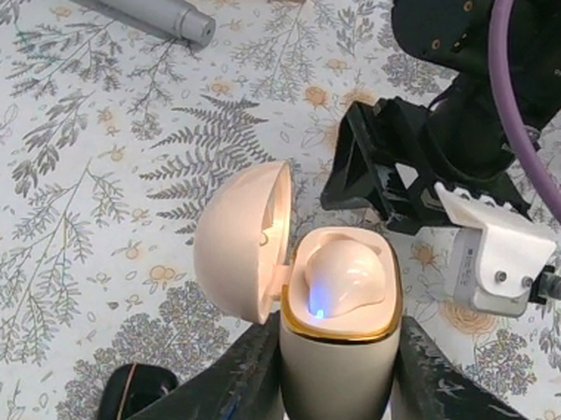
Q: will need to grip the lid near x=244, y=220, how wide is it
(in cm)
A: 1.8cm
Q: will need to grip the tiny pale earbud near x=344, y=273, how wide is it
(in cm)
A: 1.4cm
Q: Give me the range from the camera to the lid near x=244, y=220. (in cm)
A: 11.4cm
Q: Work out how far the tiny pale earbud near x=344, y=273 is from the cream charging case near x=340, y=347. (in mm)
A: 13mm
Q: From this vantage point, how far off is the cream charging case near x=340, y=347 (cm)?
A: 10.9cm
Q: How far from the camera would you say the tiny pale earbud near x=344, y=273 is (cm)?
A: 11.4cm
